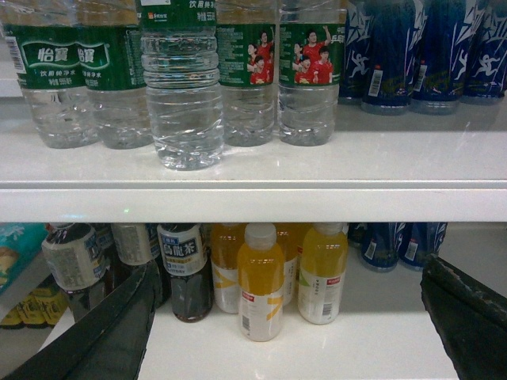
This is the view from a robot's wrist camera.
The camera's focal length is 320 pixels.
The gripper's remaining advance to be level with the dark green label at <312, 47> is 244 mm.
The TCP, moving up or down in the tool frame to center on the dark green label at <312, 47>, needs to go 44 mm up.
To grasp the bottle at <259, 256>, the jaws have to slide left.
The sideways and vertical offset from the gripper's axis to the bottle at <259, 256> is 13 mm left and 197 mm down.
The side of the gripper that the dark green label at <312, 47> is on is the right.
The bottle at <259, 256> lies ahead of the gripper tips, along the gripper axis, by 233 mm.
